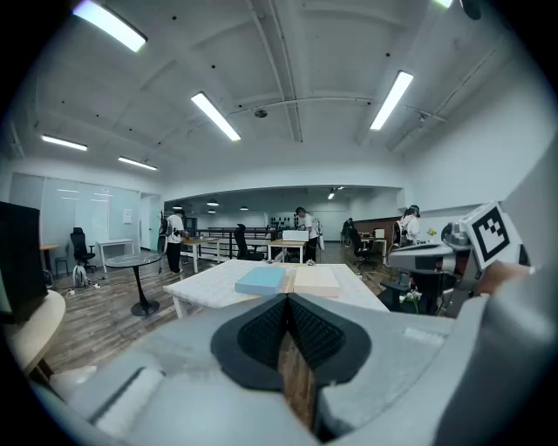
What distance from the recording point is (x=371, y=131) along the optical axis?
2128 millimetres

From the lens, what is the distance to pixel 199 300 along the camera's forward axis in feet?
1.804

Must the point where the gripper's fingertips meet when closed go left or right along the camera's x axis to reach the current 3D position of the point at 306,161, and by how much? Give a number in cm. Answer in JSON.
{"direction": "right", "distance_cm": 56.4}

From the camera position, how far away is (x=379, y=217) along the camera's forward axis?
158.77 inches

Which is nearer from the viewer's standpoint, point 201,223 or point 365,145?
point 365,145

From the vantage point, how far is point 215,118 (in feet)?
5.137

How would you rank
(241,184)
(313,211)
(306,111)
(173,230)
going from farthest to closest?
(313,211)
(241,184)
(173,230)
(306,111)

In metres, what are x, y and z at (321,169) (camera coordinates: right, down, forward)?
(0.920, -1.399, 2.989)

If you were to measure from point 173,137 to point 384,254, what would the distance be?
6882mm

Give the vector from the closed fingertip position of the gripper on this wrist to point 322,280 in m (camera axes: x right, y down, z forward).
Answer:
(0.213, 0.251, 0.597)

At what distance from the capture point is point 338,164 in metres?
2.900

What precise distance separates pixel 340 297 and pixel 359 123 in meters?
3.434

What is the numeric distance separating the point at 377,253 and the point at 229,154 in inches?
201.01

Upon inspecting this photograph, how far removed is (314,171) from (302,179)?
0.358 meters

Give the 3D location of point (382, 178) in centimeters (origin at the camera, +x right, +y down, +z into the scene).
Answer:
(240.5, -119.0, 266.3)

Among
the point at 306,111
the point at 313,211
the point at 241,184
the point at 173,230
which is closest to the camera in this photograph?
the point at 306,111

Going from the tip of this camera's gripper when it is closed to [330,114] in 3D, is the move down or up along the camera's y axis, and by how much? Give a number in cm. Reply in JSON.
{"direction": "up", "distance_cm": 238.4}

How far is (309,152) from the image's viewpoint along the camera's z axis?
302.7 centimetres

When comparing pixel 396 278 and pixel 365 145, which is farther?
pixel 365 145

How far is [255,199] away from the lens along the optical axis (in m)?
5.660

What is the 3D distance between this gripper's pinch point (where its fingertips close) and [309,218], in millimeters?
2958

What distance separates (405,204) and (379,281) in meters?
1.949

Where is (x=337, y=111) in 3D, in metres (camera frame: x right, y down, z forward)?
(1.087, -2.322, 2.019)

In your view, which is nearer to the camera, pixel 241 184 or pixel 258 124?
pixel 258 124

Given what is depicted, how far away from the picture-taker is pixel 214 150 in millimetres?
3522

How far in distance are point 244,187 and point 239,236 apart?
4.646 ft

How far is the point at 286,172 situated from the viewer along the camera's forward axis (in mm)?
3153
